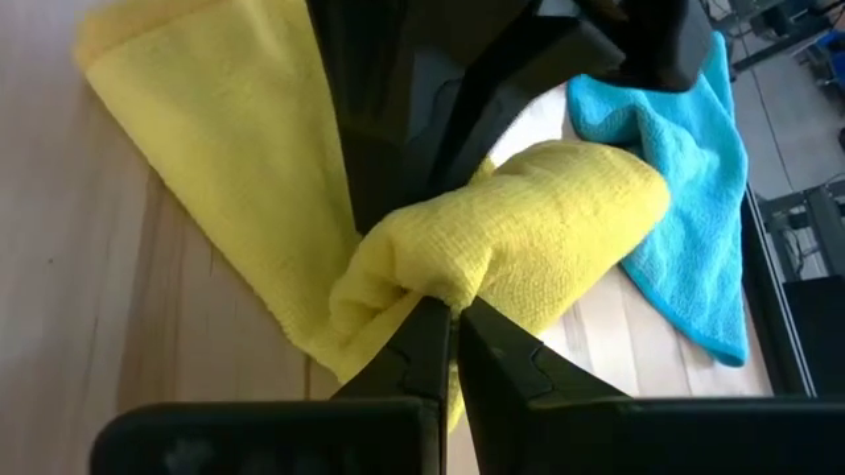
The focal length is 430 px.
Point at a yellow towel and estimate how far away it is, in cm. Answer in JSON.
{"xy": [201, 66], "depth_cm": 12.8}
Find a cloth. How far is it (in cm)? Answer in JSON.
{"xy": [676, 129], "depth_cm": 24.5}
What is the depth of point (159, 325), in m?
0.105
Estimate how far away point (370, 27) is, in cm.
9.7
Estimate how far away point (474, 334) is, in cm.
8.3
